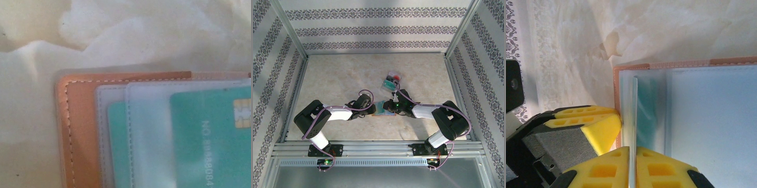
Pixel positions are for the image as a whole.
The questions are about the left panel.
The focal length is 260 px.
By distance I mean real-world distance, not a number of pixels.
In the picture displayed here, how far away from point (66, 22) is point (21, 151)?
4.8 cm

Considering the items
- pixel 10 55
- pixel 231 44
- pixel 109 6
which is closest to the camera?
pixel 10 55

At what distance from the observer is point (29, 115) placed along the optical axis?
0.276ft

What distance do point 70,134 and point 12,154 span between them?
2.0cm

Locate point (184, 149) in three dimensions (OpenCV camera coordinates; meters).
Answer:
(0.022, 0.021, 0.096)

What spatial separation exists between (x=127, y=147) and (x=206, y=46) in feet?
0.242

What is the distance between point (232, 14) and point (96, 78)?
9.6 cm

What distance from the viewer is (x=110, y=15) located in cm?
10.6

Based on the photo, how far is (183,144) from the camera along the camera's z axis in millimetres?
96

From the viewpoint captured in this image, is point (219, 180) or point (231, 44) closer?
point (219, 180)

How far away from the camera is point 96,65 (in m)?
0.100

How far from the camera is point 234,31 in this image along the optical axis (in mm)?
151

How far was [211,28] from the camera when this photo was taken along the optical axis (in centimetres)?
14.0

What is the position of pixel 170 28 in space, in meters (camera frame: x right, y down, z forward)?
(0.021, -0.030, 0.124)

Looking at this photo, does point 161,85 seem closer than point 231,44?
Yes

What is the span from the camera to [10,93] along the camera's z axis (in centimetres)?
8.2

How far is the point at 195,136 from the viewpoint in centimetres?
9.7
